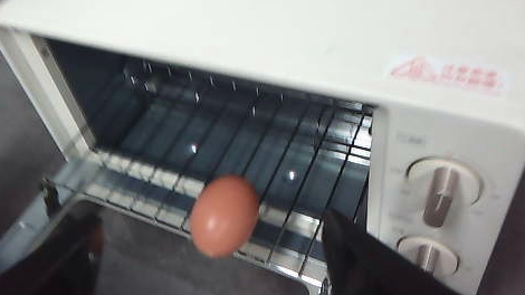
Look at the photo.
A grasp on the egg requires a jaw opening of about forty-five millimetres.
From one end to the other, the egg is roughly sixty-three millimetres.
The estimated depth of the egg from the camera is three hundred fifty-seven millimetres.
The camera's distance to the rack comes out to five hundred twelve millimetres.
